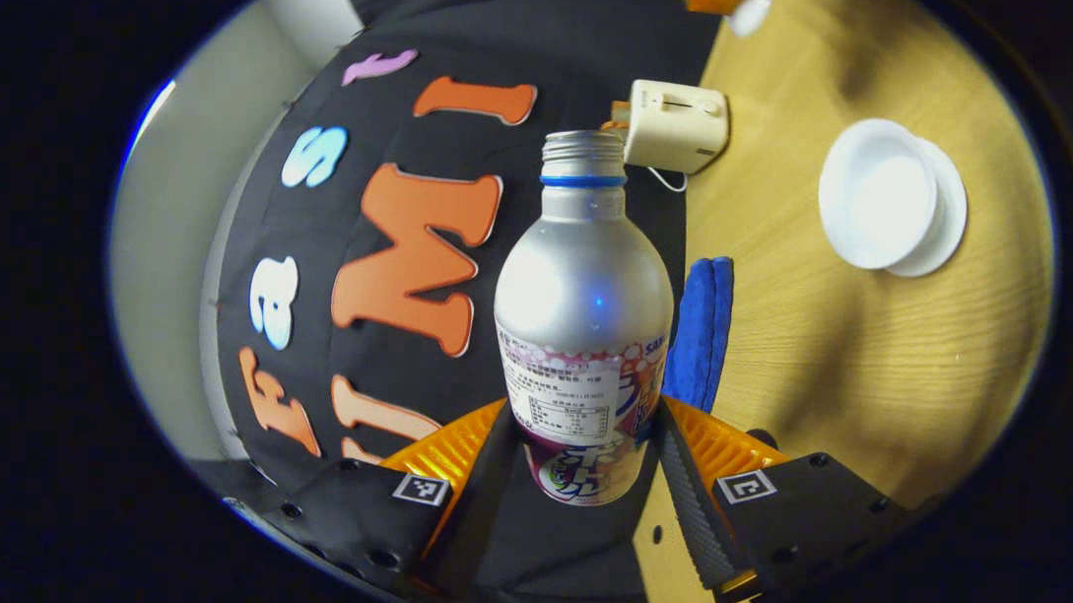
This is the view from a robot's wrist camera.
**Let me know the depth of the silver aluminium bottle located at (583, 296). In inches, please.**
Roughly 3.3 in.

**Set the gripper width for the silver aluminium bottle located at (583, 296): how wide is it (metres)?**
Looks like 0.055 m.

